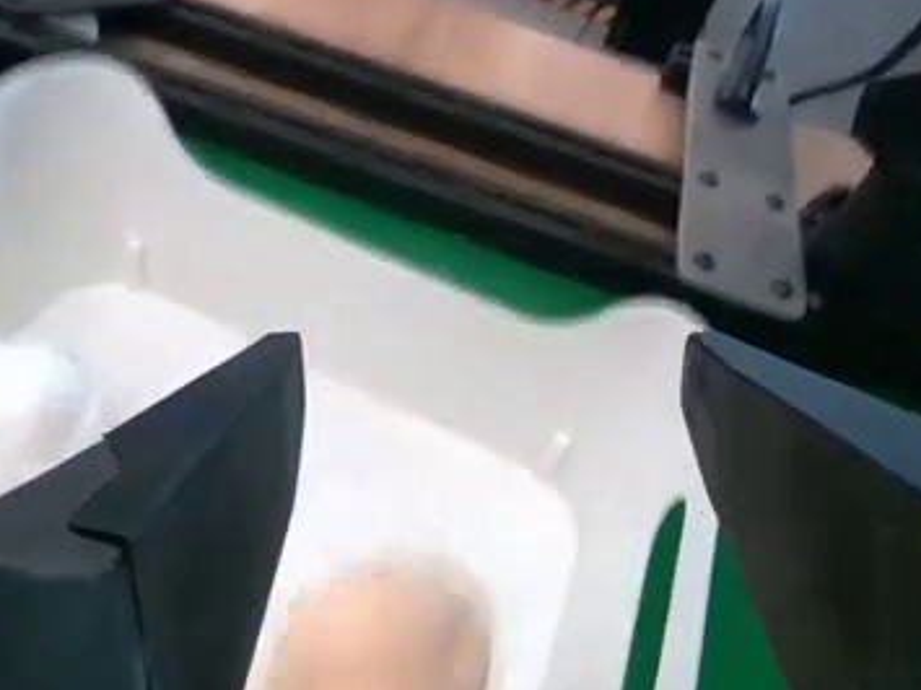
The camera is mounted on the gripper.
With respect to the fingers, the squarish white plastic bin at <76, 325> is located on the left.
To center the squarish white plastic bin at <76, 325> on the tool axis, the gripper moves 11.5 cm to the left and 5.7 cm down.
